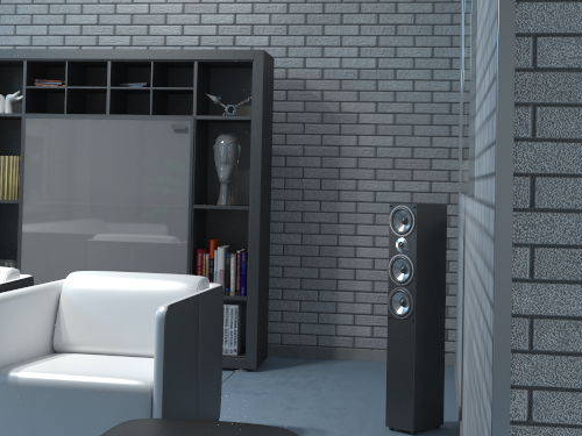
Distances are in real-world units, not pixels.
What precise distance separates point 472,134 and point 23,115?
11.9ft

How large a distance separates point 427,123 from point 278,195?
1070mm

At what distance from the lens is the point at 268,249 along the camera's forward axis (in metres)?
6.50

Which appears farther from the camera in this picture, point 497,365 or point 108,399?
point 108,399

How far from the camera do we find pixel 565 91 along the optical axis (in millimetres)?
2097

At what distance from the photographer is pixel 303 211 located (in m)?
6.72

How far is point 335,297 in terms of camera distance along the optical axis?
22.0ft

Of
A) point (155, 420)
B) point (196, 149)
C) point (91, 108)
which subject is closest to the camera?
point (155, 420)

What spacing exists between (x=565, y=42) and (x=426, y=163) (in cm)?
451

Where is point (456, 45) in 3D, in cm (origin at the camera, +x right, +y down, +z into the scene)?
(106, -110, 655)

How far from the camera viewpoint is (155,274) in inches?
182

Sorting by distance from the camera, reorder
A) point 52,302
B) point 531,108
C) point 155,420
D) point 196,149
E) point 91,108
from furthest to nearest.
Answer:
point 91,108, point 196,149, point 52,302, point 155,420, point 531,108

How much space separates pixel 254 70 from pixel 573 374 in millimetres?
4266

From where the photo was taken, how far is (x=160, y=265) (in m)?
6.26

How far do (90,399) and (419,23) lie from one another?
3640mm

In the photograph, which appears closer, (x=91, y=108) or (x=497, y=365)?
(x=497, y=365)

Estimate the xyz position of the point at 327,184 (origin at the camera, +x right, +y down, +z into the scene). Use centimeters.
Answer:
(24, -22, 669)

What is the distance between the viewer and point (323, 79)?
667 cm

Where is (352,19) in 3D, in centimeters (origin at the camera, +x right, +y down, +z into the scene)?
(40, -129, 664)

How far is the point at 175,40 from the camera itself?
681 centimetres

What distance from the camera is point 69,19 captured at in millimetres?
6905

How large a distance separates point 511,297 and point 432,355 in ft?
9.04

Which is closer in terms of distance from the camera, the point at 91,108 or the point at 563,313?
the point at 563,313
